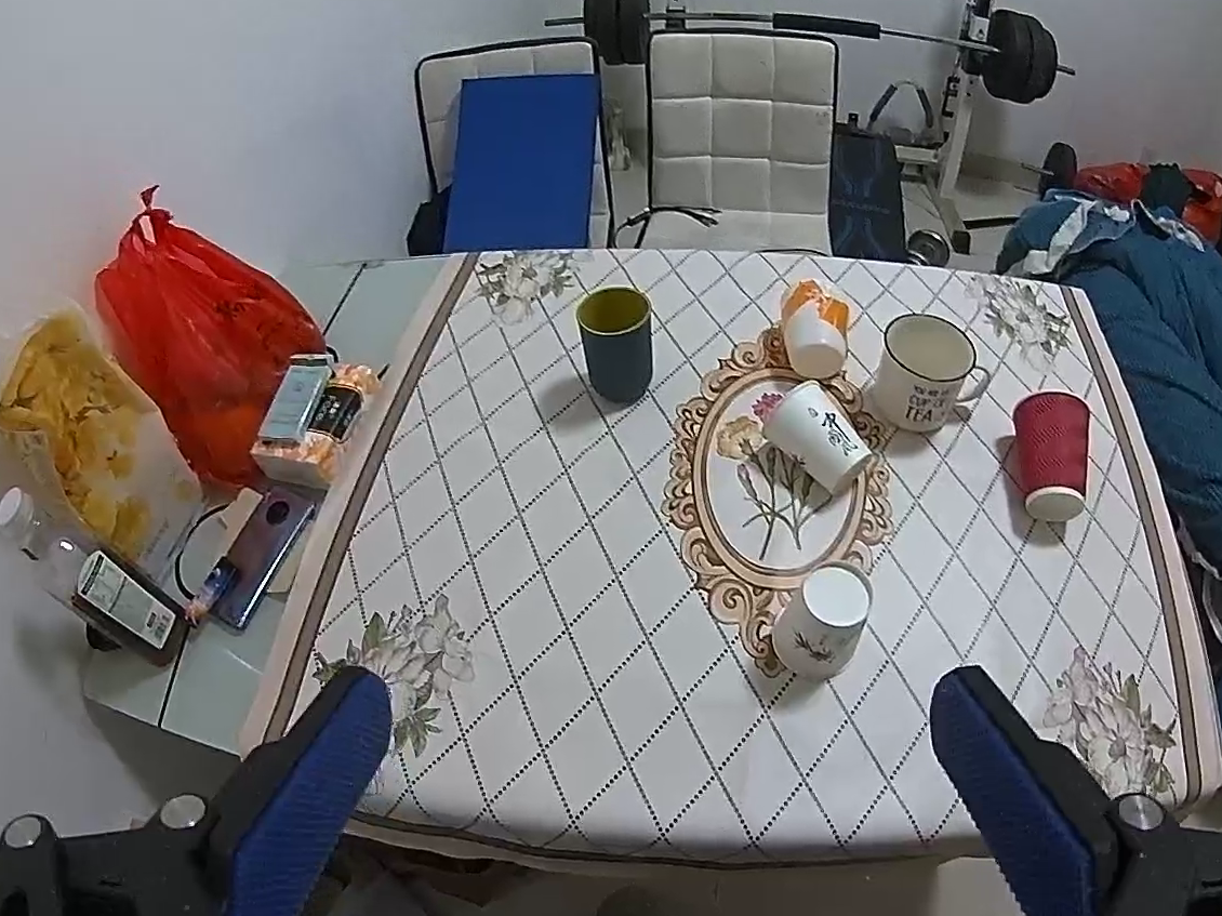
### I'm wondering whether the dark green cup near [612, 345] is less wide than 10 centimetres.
yes

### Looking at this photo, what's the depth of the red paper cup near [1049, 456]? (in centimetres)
about 55.0 centimetres

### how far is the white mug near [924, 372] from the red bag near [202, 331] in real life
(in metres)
about 0.732 metres

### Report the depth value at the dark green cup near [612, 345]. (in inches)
about 23.9 inches

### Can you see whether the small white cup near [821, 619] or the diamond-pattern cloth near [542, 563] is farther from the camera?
the diamond-pattern cloth

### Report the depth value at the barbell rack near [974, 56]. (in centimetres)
about 168.1 centimetres

